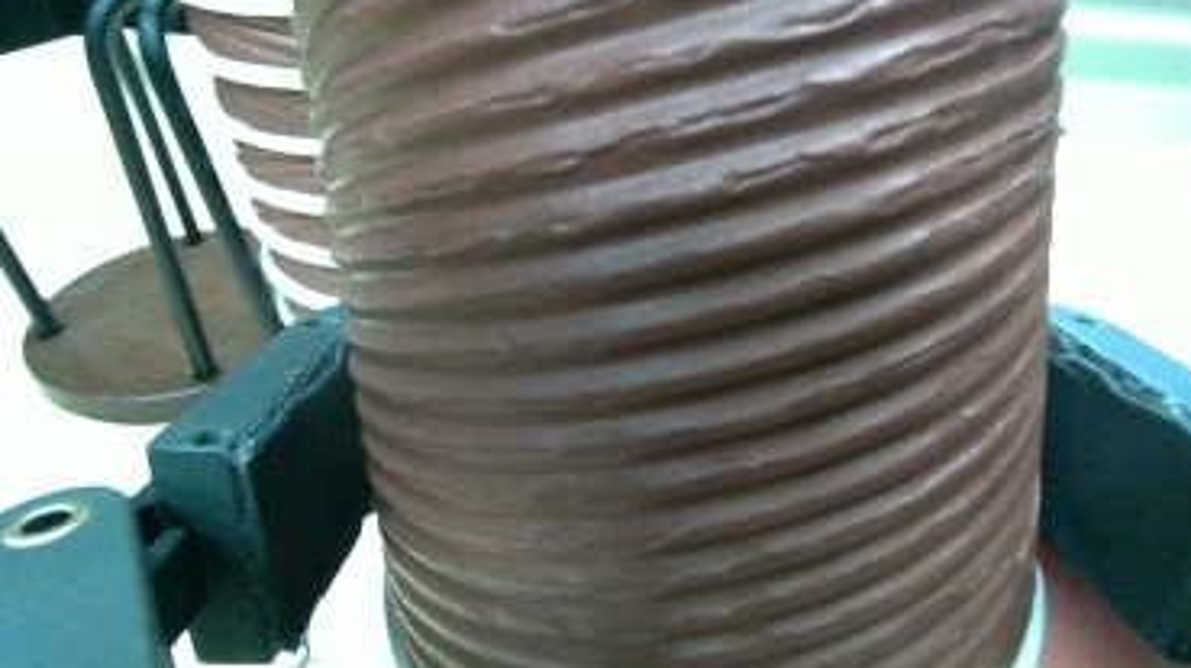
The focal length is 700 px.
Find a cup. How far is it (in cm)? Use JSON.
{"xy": [692, 230], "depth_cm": 4.9}
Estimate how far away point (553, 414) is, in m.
0.054
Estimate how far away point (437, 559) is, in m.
0.064
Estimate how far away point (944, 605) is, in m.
0.063
